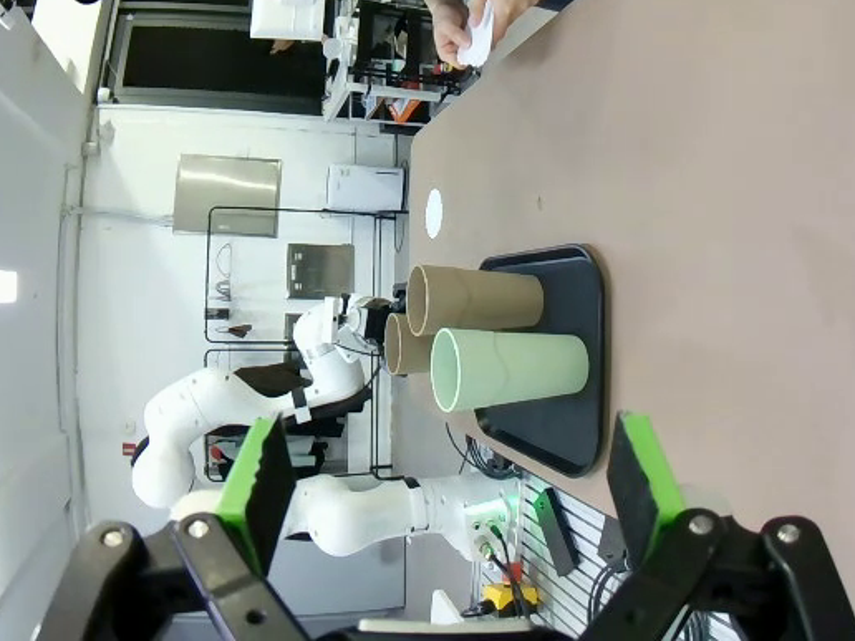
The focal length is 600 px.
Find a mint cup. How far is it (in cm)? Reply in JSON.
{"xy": [483, 368], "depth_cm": 58.2}
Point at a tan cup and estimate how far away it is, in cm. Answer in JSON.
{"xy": [444, 297], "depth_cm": 68.1}
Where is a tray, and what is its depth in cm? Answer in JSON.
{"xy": [559, 433], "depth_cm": 68.4}
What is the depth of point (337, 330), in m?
1.048
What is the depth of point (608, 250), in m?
0.608
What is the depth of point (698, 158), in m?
0.477
